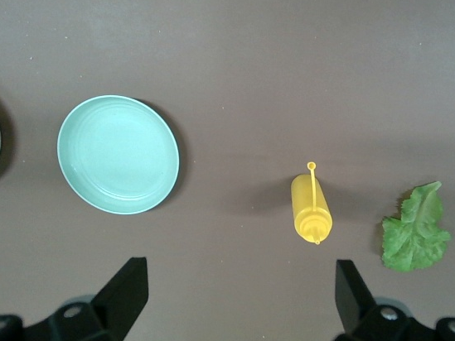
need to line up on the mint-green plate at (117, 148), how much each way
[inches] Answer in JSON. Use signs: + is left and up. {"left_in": 9.1, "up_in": 0.8}
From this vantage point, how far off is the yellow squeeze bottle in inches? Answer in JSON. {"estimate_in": 15.4}
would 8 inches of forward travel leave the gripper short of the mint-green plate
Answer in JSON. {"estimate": true}
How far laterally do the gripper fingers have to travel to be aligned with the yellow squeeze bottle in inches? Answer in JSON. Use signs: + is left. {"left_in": -2.7}
